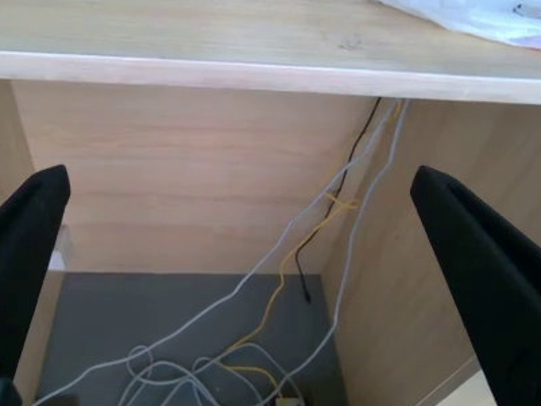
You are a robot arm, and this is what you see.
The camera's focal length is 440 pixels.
How far does the point at (387, 142) lie from the point of view of this shot? Use centimetres. Roughly is fine. Write numbers in words.

Eighty-nine centimetres.

Which lies at the greater depth: the point at (502, 246) or the point at (413, 325)?

The point at (413, 325).

Need depth of the point at (355, 285) from the camera. Use centimetres. Roughly is fine. Write numbers in words.

One hundred six centimetres.

Give me the depth of the point at (177, 53). Use centimetres. Roughly is fine. Write numbers in words.

Twenty-six centimetres.

is the point at (502, 135) closer than 28 centimetres to the camera
Return a boolean.

False

I'd like the distance from the camera to the point at (401, 170). Use centimetres. Roughly is fine. Write numbers in words.

Eighty-seven centimetres.

Estimate the real-world distance between the point at (387, 142) and the point at (502, 246). Use centimetres. Roughly is fine. Write numbers in words.

Eighty-one centimetres.

